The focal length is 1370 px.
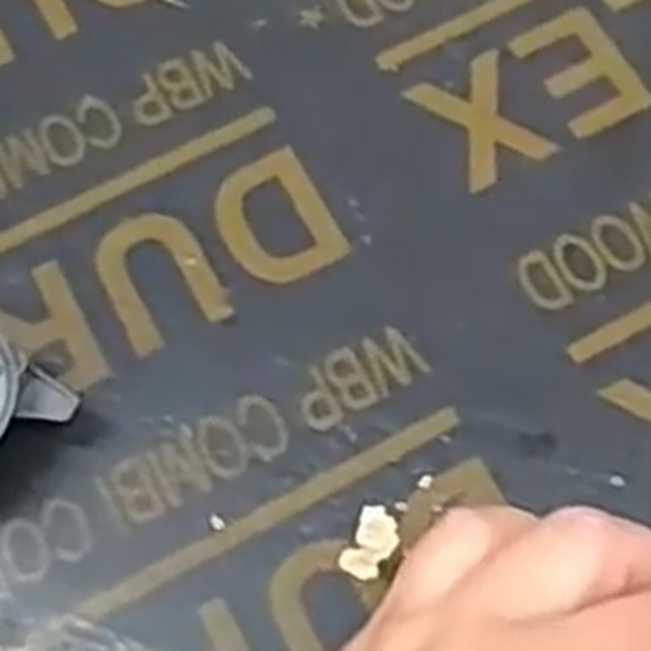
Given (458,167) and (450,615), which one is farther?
(458,167)

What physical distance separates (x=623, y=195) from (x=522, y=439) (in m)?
0.074

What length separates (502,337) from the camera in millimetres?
353

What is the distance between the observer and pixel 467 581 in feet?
0.937

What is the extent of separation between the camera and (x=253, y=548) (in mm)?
334

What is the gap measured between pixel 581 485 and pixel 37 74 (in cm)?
18.5

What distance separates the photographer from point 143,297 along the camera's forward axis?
358 mm

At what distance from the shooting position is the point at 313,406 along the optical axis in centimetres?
34.7

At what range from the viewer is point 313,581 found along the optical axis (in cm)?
33.1

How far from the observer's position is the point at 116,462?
342 millimetres

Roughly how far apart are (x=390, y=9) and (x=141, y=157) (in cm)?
8.4

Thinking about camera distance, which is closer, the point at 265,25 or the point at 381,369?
the point at 381,369

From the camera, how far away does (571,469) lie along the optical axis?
34.1cm

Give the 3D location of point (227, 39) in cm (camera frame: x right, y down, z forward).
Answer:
(-2.8, -8.1, 38.5)

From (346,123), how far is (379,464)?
0.096 meters

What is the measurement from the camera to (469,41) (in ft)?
1.262

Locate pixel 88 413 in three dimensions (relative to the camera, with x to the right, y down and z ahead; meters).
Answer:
(-0.059, 0.022, 0.344)

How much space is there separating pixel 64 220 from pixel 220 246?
43mm

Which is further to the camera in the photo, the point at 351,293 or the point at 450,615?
the point at 351,293

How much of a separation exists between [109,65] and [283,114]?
0.052 m

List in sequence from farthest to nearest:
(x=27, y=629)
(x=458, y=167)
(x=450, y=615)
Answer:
(x=458, y=167) > (x=27, y=629) > (x=450, y=615)

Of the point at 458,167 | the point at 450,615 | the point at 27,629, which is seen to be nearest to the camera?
the point at 450,615

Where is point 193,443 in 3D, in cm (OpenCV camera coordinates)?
(-3.3, 2.9, 34.4)
